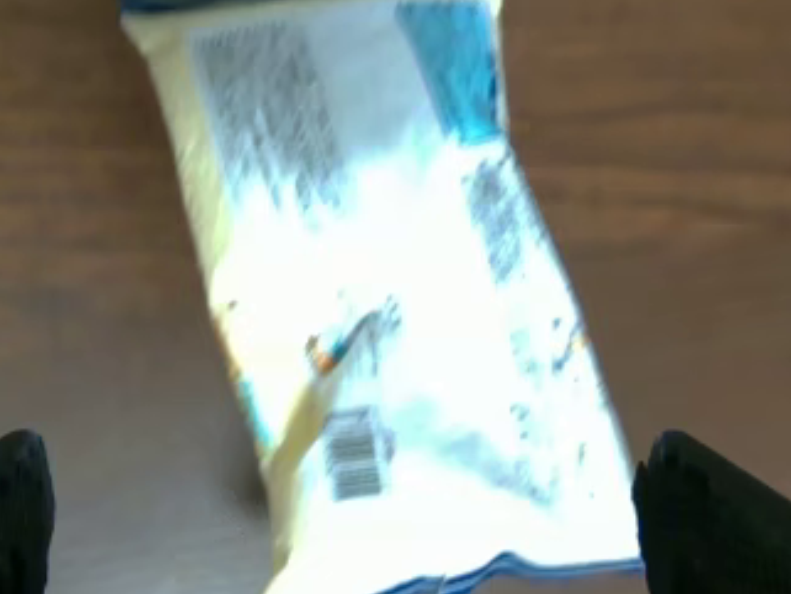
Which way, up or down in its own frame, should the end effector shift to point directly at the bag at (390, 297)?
down

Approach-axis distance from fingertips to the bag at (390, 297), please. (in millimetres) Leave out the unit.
136

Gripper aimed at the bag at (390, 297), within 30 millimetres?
no

